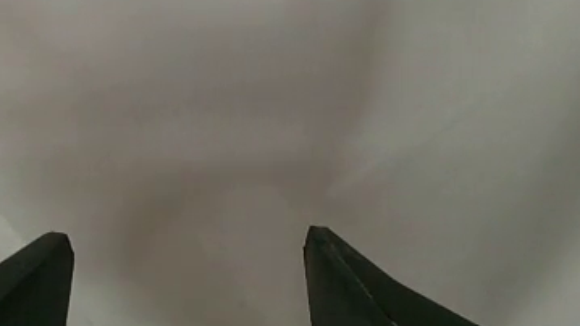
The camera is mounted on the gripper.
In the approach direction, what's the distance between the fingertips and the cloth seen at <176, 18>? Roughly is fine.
9cm.
